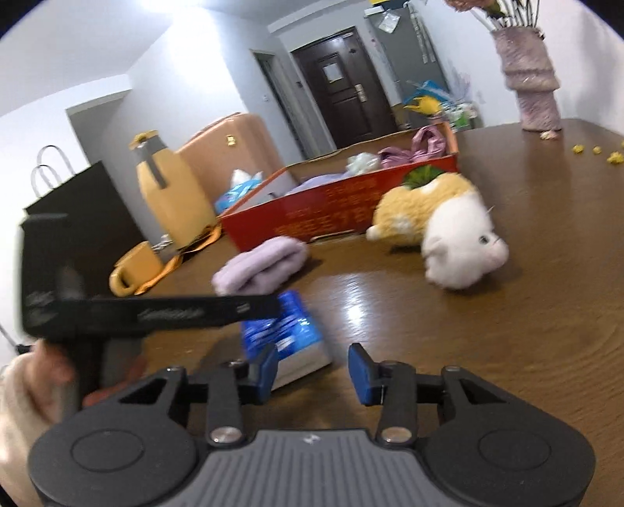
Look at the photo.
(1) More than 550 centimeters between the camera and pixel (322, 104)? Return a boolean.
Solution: false
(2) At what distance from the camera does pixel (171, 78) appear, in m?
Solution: 2.407 meters
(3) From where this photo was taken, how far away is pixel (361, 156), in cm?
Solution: 44.7 centimeters
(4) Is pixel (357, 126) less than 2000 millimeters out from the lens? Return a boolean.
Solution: false
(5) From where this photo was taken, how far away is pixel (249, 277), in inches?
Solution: 11.6 inches
